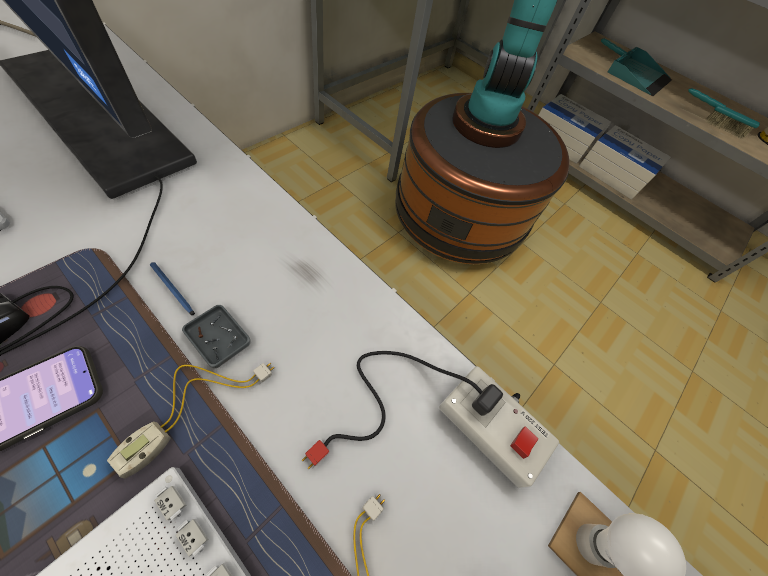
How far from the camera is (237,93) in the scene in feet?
4.944

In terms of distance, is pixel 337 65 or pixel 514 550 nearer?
pixel 514 550

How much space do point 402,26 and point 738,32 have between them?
147.8 centimetres

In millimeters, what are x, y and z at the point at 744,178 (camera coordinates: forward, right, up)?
(1692, 1718, 522)

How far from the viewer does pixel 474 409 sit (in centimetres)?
42.9

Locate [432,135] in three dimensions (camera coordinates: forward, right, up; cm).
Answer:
(123.5, 16.9, 53.0)

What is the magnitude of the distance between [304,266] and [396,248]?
0.992 meters

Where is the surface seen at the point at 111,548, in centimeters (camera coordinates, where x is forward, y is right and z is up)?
(33.4, -25.7, -24.5)

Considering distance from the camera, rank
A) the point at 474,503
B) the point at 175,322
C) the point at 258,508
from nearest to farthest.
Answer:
the point at 258,508 → the point at 474,503 → the point at 175,322

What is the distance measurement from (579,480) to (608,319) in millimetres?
1241

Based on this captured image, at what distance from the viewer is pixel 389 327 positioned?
0.515 metres

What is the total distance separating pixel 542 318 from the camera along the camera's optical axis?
142.6 cm

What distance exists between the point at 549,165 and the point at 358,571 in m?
1.277

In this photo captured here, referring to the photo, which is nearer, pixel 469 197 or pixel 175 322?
pixel 175 322

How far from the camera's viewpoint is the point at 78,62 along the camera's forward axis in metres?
0.449

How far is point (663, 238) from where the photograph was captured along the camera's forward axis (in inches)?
69.84

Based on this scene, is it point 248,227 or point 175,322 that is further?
point 248,227

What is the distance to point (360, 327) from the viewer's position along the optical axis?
508mm

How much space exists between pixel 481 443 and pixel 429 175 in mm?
972

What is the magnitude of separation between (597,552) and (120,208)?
78.3cm

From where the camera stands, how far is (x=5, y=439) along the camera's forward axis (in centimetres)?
37.3

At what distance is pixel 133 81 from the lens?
73.3 centimetres

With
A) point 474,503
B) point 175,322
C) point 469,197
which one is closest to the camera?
point 474,503
